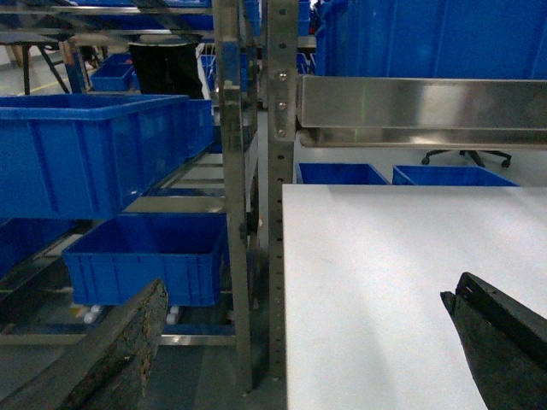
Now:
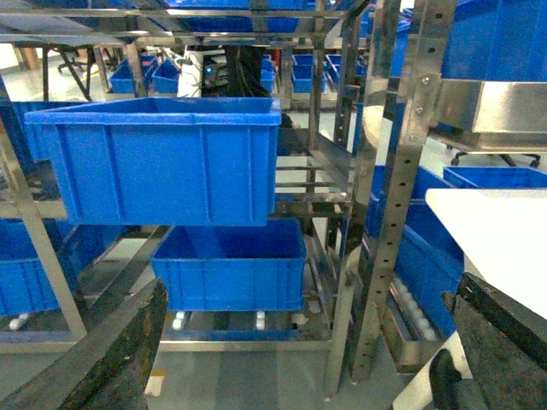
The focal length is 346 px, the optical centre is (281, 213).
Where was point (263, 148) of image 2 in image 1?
[95, 141]
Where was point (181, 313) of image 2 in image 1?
[96, 307]
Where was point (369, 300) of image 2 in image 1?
[271, 296]
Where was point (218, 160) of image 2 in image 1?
[50, 153]
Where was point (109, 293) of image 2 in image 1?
[29, 286]
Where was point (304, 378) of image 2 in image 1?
[226, 373]
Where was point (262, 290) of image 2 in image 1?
[175, 285]
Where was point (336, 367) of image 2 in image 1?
[245, 362]
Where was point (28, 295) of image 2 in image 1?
out of view
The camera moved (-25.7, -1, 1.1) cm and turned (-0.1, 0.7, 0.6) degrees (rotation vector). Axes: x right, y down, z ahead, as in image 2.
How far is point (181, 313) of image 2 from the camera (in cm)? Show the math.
In image 1: (96, 307)
Lens distortion: small
Without the rotation = (96, 307) rotated by (0.1, -0.7, -0.6) degrees = (92, 309)
Disparity in x = 92 - 181 = -89 px
Pixels from centre = 92 - 281 = -189 px
Depth = (focal length · move right - pixels from centre · move ahead) / disparity = (346 · (-25.7) - (-189) · 1.1) / (-89) = (-8892.2 - (-207.9)) / (-89) = -8684.3 / (-89) = 97.6 cm
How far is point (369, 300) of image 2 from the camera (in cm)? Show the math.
In image 1: (271, 296)
Lens distortion: small
Without the rotation = (271, 296) rotated by (0.1, -0.7, -0.6) degrees = (268, 296)
Disparity in x = 268 - 369 = -101 px
Pixels from centre = 268 - 281 = -13 px
Depth = (focal length · move right - pixels from centre · move ahead) / disparity = (346 · (-25.7) - (-13) · 1.1) / (-101) = (-8892.2 - (-14.3)) / (-101) = -8877.9 / (-101) = 87.9 cm
